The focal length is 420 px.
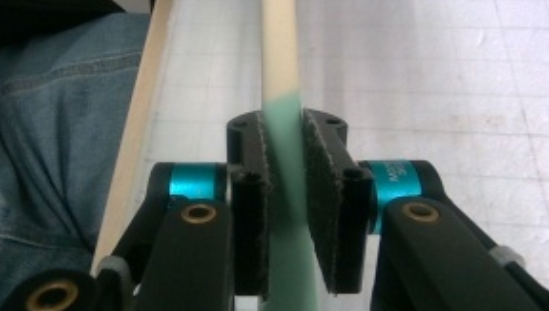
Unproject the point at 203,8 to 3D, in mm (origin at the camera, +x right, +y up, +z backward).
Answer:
(-39, 80, -220)

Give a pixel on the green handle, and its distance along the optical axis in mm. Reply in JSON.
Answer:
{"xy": [284, 218], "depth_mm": 88}

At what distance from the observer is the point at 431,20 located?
212 millimetres

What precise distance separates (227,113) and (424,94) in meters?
0.09

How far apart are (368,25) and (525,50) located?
0.07 metres

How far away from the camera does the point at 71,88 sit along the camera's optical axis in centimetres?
27.6

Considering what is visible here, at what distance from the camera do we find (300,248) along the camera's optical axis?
8.5cm

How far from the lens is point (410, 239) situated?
6.3 centimetres

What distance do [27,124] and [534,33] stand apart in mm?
302

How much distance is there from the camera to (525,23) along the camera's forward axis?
0.685 ft

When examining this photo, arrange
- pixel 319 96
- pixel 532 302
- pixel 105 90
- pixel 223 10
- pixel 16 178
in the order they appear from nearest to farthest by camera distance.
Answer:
pixel 532 302, pixel 319 96, pixel 223 10, pixel 16 178, pixel 105 90

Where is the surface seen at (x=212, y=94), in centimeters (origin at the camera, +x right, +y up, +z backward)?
(-3.0, 2.9, -19.7)

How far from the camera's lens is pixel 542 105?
19.0 centimetres

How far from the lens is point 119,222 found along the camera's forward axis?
0.17 m

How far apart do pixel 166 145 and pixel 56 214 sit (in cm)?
13.9

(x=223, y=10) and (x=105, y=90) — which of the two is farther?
(x=105, y=90)

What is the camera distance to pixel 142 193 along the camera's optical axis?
178mm

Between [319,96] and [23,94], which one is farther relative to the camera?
[23,94]
